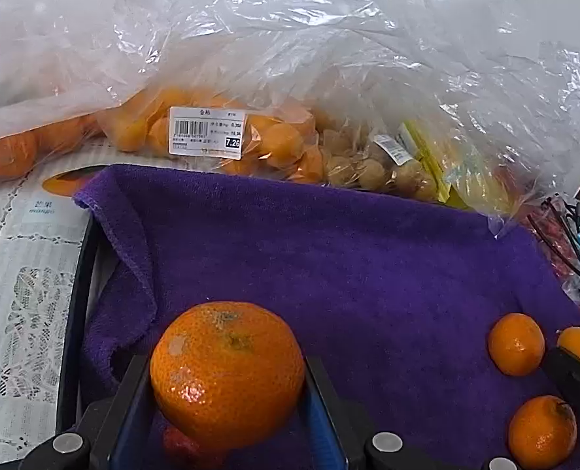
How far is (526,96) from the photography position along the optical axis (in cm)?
19.2

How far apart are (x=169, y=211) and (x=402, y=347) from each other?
15.6 centimetres

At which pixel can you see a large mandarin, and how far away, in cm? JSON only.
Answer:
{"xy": [227, 376], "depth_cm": 9.2}

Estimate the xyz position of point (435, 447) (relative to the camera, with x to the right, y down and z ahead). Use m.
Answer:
(0.079, 0.106, 0.177)

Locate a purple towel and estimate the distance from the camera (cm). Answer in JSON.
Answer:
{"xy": [364, 268], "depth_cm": 26.2}

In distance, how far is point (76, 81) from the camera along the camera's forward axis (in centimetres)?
15.8

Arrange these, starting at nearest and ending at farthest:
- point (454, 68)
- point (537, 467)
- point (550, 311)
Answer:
point (454, 68)
point (537, 467)
point (550, 311)

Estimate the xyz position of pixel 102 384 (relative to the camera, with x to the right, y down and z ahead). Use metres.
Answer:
(-0.070, 0.056, 0.132)

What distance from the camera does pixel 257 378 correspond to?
0.309 feet

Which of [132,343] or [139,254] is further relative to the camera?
[139,254]

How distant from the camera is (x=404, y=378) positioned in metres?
0.20

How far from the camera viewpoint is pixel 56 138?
0.824 feet

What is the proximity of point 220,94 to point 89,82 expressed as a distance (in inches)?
4.71

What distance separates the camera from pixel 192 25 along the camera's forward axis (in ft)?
0.53

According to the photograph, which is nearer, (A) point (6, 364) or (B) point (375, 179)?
(A) point (6, 364)

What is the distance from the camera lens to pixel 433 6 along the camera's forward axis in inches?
5.02

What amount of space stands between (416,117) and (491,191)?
0.08 m

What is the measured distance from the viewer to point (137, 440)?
81 millimetres

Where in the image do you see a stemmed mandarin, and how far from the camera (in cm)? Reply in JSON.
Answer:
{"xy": [542, 433], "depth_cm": 16.3}

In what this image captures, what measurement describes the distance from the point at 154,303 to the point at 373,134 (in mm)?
234

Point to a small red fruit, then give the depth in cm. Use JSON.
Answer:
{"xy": [191, 454], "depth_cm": 12.5}
